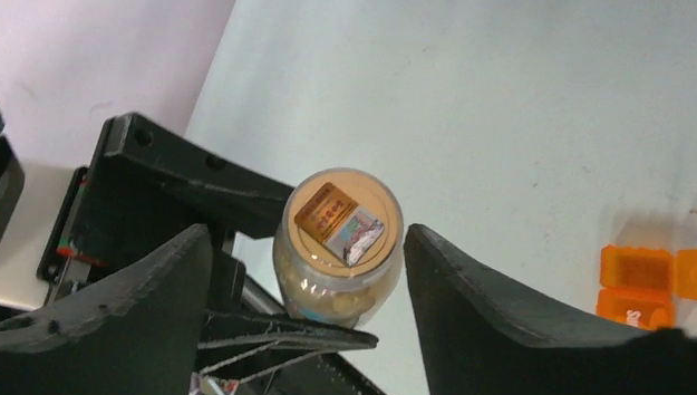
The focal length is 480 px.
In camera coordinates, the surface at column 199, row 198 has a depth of 8.4 inches.
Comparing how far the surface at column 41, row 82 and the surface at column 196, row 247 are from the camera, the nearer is the surface at column 196, row 247.
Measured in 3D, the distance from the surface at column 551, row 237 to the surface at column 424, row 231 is 10.8 inches.
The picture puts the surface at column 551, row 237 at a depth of 14.8 inches.
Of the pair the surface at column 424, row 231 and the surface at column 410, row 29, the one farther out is the surface at column 410, row 29.
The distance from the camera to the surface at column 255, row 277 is 22.5 inches.
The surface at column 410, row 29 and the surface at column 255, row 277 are 13.0 inches apart.
